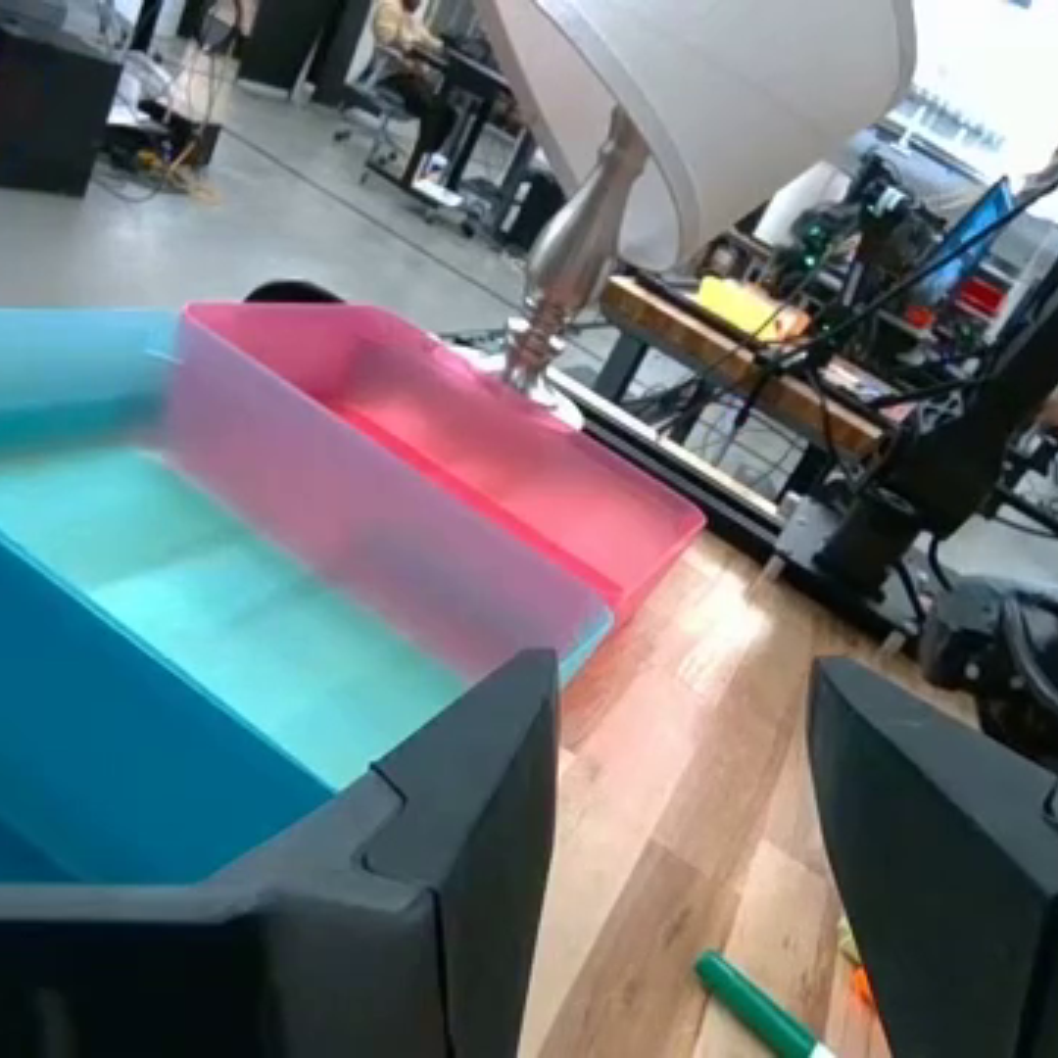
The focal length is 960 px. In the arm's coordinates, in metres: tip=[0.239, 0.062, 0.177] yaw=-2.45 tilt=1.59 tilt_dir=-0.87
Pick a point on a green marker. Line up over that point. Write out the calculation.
Green marker: at (742, 997)
Going straight down, the gripper lands: below the image
Error right in the image ≈ 0.122 m
Error up in the image ≈ 0.160 m
Image right, in the arm's axes = (cos(yaw), sin(yaw)) = (cos(-2.45), sin(-2.45)) = (-0.770, -0.638)
Image up, in the arm's axes = (-sin(yaw), cos(yaw)) = (0.638, -0.770)
Move = error right * image right + error up * image up = 0.122 * (-0.770, -0.638) + 0.160 * (0.638, -0.770) = (0.008, -0.201) m
Target = tip + move = (0.239, 0.062) + (0.008, -0.201) = (0.247, -0.139) m
Distance to move = sqrt(0.008^2 + (-0.201)^2) = 0.201 m
Lined up before moving (within 0.02 m)? 0.201 >= 0.02, so no
